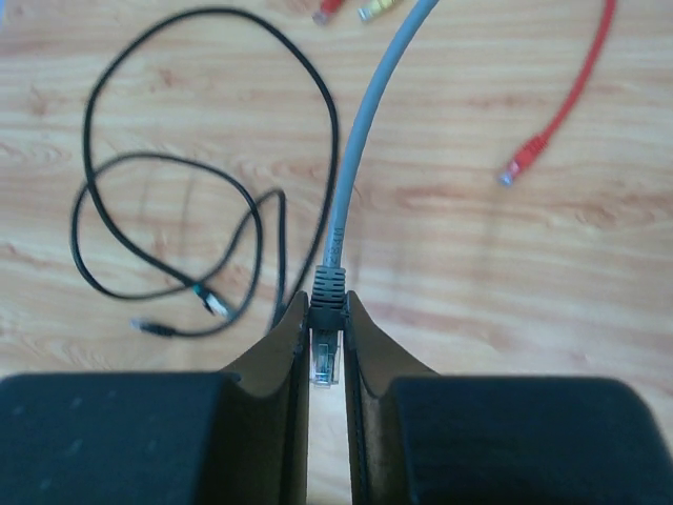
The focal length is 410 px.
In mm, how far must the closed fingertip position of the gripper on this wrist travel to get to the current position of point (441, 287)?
181

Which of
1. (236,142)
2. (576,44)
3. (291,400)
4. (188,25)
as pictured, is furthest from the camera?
(188,25)

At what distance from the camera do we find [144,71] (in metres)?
0.430

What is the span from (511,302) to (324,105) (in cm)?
22.4

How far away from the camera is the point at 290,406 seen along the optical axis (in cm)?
7.1

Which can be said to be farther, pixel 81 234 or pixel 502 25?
pixel 81 234

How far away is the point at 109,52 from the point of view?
45.0 cm

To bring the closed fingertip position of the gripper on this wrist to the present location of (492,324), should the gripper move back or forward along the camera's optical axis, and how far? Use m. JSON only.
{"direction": "forward", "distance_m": 0.146}

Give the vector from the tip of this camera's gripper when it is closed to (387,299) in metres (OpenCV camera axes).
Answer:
(0.045, 0.018, 0.171)

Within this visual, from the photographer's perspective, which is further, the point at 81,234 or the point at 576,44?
the point at 81,234

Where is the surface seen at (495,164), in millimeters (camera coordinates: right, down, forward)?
(124, -65, 306)

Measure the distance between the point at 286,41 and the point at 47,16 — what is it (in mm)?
339

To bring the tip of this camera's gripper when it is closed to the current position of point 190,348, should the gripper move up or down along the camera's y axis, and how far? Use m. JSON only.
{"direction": "down", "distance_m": 0.070}

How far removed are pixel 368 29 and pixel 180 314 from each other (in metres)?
0.307

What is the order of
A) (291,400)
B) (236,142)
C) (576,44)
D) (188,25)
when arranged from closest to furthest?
(291,400)
(576,44)
(236,142)
(188,25)

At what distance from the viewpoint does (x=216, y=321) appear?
0.367 meters

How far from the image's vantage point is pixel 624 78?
0.936 feet

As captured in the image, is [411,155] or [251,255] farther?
[251,255]

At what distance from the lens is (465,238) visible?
0.307m

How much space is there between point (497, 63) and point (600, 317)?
20.2 cm

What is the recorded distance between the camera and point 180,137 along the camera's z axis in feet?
1.327

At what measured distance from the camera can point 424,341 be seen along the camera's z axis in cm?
30.8

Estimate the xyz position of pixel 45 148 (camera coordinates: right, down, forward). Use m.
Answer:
(-0.331, -0.118, 0.465)

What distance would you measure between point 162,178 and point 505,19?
337mm

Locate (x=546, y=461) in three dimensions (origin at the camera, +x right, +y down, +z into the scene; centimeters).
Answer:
(1.6, 1.6, 3.0)

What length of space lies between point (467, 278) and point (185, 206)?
266 mm

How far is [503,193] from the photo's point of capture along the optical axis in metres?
0.302
